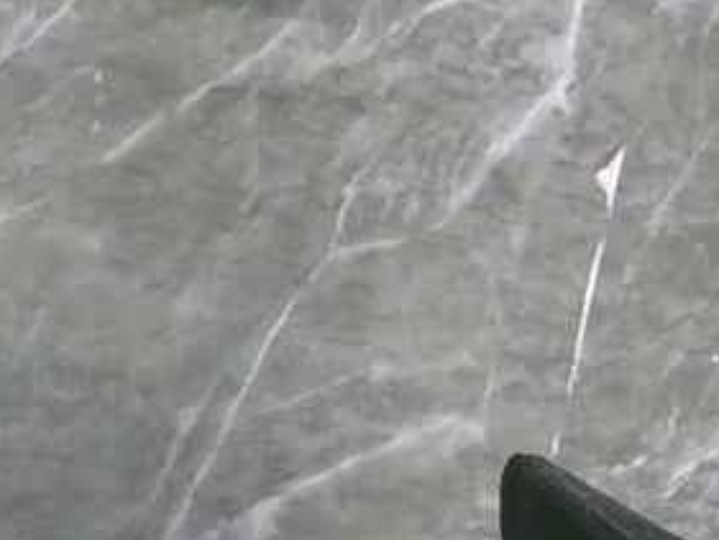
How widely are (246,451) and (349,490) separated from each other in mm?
41

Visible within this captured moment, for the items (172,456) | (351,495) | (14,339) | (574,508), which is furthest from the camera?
(351,495)

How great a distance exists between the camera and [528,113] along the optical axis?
1.269ft

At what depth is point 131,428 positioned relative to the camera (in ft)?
1.041

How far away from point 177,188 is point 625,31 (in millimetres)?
192

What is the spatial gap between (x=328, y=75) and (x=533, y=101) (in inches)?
3.29

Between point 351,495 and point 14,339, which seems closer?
point 14,339

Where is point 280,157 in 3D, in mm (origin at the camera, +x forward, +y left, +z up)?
(342, 28, 38)

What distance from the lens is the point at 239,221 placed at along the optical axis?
33.5 centimetres

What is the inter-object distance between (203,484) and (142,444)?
0.026 metres

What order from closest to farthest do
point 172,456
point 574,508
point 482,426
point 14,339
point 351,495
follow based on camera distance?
point 574,508, point 14,339, point 172,456, point 351,495, point 482,426

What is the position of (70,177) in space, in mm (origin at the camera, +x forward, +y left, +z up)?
(311, 91, 29)

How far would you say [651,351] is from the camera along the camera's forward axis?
16.18 inches

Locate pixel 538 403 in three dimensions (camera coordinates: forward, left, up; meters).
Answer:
(0.387, -0.067, -0.051)

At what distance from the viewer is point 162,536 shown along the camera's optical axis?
0.321m

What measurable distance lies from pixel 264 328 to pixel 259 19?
0.103 meters

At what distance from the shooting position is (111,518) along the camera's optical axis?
31.3 cm

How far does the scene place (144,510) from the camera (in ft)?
1.044

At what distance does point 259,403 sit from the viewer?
13.27 inches

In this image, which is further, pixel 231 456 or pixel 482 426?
pixel 482 426

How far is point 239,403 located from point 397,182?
0.317 ft

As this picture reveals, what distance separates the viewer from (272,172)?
341 mm
